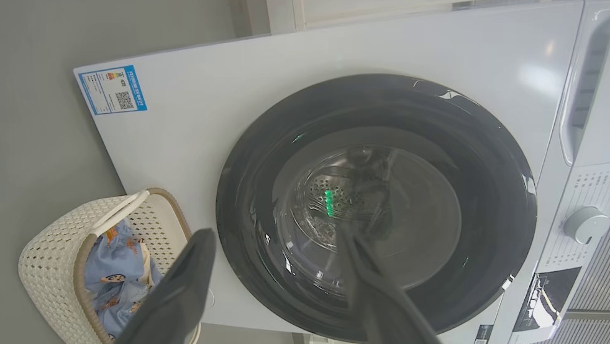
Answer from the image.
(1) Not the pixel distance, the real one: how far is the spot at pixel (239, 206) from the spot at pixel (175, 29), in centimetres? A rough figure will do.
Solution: Around 56 centimetres.
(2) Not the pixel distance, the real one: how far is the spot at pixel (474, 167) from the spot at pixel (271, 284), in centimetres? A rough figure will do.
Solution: Around 38 centimetres.
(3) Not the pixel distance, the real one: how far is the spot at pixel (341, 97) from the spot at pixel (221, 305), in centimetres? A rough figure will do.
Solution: Around 53 centimetres.
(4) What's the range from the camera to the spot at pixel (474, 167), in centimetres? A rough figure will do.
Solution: Around 42 centimetres.
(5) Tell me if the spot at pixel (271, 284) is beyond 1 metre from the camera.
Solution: No.
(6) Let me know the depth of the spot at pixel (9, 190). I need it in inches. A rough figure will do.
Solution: Around 15 inches.
